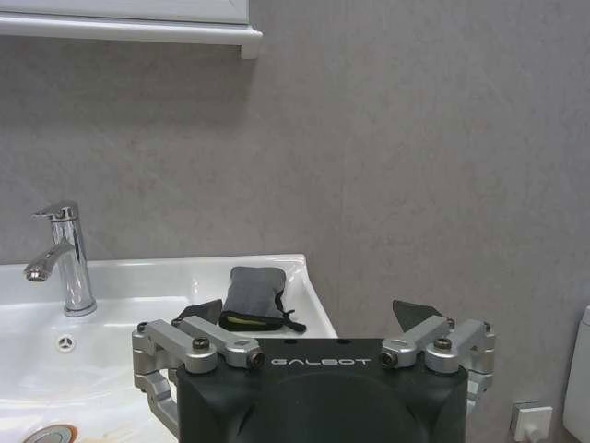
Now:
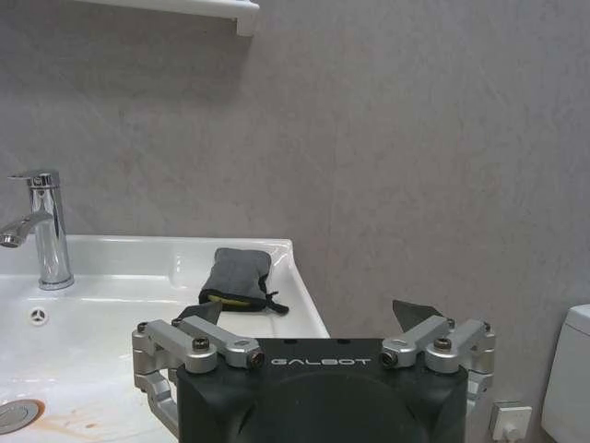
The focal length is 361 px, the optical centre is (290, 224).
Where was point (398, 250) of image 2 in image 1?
[410, 258]
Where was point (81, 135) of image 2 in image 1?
[96, 165]
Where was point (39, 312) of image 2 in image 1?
[66, 339]
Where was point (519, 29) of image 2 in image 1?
[521, 33]
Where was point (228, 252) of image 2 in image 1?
[243, 271]
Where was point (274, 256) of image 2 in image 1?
[288, 272]
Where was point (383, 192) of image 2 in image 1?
[393, 202]
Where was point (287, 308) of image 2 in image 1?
[304, 326]
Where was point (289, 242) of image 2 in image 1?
[303, 256]
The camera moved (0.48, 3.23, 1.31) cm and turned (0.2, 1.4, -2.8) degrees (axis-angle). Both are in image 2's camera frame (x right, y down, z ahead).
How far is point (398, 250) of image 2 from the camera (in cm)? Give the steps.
Match in image 1: (410, 258)
Lens distortion: small
With the camera's turn undone = (410, 258) rotated by (-0.2, -1.4, 2.8) degrees = (399, 265)
Parallax in y = 265 - 250 = 15 px
Pixels from centre = 265 - 224 = 41 px
Depth = (focal length · move down - pixels from centre · move ahead) / parallax = (361 · 3.23 - 41 · 1.31) / 15 = (1166.03 - 53.71) / 15 = 1112.32 / 15 = 74.2 cm
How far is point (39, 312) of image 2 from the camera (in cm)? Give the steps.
Match in image 1: (66, 339)
Lens distortion: small
With the camera's turn undone = (66, 339) rotated by (-0.2, -1.4, 2.8) degrees = (48, 331)
Parallax in y = 331 - 312 = 19 px
Pixels from centre = 331 - 224 = 107 px
Depth = (focal length · move down - pixels from centre · move ahead) / parallax = (361 · 3.23 - 107 · 1.31) / 19 = (1166.03 - 140.17) / 19 = 1025.86 / 19 = 54.0 cm
